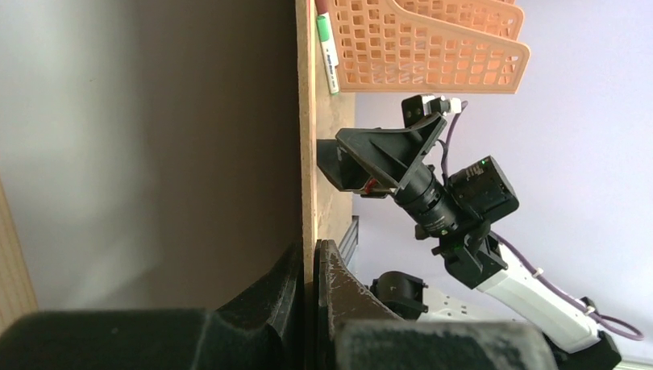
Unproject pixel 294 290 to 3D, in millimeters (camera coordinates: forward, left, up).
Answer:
(92, 8, -28)

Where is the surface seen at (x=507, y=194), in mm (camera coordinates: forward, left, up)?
(397, -211, -11)

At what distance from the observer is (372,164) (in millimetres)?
343

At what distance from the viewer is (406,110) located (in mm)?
459

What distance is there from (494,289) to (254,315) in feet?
1.521

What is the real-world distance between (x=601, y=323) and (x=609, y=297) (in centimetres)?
33.1

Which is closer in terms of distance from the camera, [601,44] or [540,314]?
[540,314]

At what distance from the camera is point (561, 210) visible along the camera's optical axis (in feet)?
2.369

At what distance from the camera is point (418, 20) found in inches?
17.41

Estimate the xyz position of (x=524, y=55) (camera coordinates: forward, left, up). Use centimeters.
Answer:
(45.7, -26.6, 17.4)

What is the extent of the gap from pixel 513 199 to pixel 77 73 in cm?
41.5

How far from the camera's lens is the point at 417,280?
55.7 cm

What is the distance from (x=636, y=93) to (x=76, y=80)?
0.869 m

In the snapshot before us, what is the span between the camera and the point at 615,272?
71.7 cm

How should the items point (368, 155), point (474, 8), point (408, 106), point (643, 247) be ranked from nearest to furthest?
point (368, 155) → point (408, 106) → point (474, 8) → point (643, 247)

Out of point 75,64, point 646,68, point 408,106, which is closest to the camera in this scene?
point 75,64

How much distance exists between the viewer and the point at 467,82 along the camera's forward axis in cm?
50.7

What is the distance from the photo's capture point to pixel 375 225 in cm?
84.6

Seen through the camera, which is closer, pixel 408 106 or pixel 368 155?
pixel 368 155

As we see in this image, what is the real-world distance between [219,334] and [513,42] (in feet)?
1.714

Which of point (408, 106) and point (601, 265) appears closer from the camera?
point (408, 106)

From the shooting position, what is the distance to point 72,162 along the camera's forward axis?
13.1 cm

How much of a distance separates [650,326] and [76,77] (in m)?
1.045
